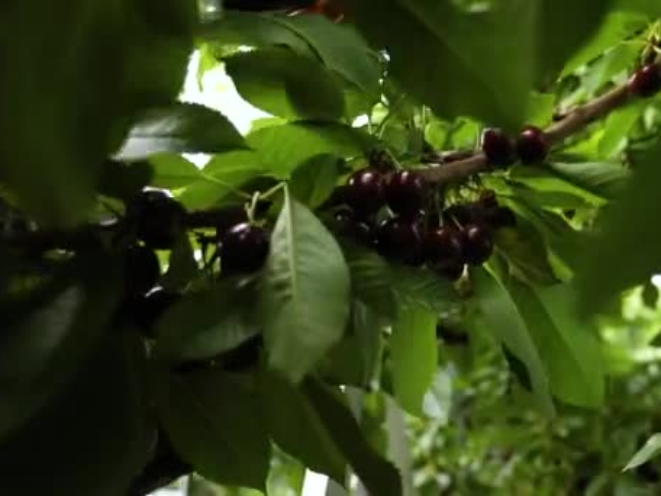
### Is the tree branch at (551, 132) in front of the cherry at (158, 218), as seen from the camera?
No.

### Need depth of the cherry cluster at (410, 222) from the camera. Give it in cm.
80.9

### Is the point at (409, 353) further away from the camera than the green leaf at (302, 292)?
Yes.

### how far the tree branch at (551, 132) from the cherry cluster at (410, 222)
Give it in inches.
7.0

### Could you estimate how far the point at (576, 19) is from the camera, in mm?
532

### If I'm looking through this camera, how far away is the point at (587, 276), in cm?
49.2

